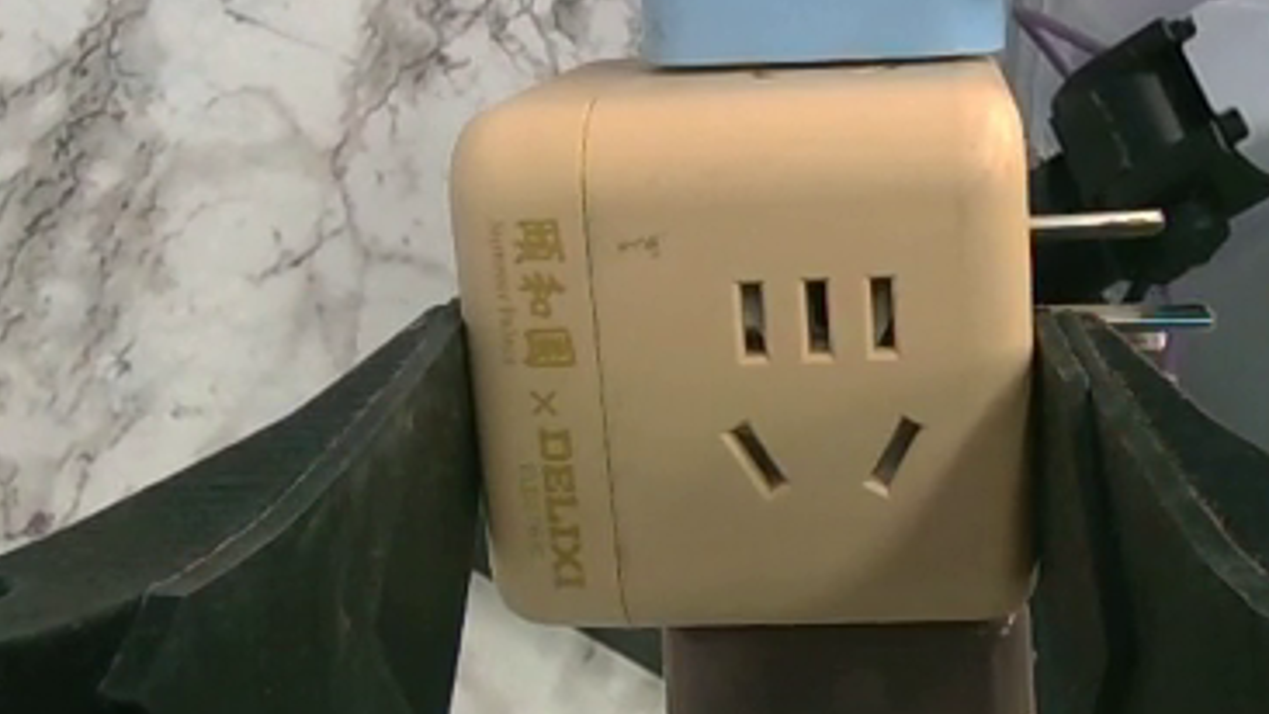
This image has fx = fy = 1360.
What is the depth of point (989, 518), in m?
0.13
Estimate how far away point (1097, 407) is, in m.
0.12
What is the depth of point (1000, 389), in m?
0.13
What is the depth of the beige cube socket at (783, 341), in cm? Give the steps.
Real span ≈ 5.5 cm
Opposite edges: (472, 348), (1030, 337)
Apparent span = √((1030 − 472)² + (348 − 337)²) = 558 px
Depth = focal length × real span ÷ apparent span = 1360 × 5.5 ÷ 558 = 13.4 cm
